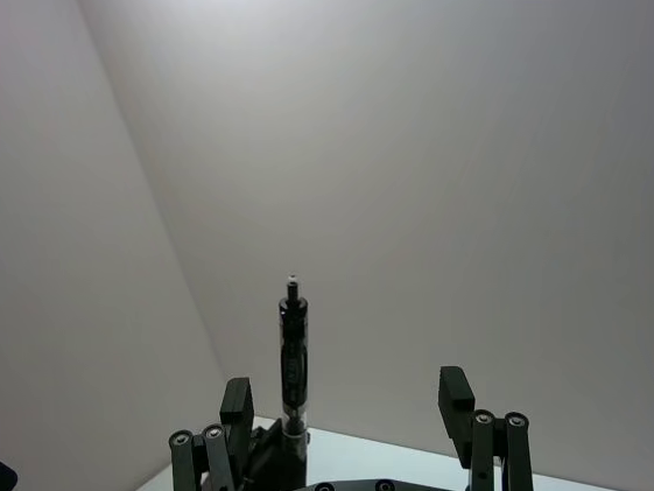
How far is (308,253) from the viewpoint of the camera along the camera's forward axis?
72.9cm

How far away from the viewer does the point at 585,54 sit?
16.54 inches

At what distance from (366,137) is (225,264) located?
39.3 centimetres

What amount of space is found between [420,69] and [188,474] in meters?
0.490

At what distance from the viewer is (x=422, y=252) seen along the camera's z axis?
2.013 ft

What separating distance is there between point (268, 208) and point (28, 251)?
352 mm

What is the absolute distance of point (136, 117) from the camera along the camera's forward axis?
0.808 m

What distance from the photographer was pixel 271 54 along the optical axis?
1.999 feet

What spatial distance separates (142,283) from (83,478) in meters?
0.320

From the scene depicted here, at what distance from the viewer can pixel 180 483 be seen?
0.117 metres

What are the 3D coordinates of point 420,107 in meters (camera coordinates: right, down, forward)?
(0.109, -0.161, 0.533)

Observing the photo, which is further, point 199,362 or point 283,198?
point 199,362

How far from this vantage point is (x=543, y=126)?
46.9 centimetres

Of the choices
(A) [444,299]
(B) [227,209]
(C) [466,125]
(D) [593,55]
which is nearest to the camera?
(D) [593,55]

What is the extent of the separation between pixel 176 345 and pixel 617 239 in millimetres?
743

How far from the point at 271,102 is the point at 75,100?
13.14 inches

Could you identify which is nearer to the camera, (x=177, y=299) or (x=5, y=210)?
(x=5, y=210)

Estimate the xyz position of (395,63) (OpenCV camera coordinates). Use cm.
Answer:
(7.9, -20.9, 52.6)

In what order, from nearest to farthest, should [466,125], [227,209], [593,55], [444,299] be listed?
[593,55]
[466,125]
[444,299]
[227,209]

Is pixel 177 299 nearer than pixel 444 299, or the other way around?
pixel 444 299

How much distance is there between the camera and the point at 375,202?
2.035ft

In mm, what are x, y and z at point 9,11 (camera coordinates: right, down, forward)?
(-449, -332, 660)

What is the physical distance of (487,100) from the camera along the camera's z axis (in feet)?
1.604
